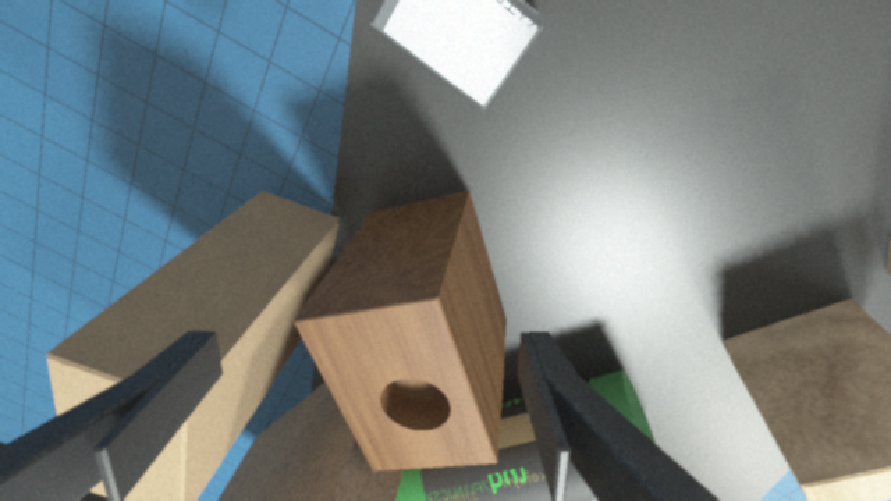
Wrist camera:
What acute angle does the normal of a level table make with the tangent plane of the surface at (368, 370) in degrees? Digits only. 90
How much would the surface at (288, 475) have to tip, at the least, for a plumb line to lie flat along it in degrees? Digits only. 0
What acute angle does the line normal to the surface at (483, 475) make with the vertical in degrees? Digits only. 42
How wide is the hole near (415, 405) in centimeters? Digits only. 2.2
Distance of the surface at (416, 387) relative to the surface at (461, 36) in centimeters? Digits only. 11.0
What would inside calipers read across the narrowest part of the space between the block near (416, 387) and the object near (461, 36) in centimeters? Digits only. 4.9
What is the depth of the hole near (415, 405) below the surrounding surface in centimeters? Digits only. 1.2
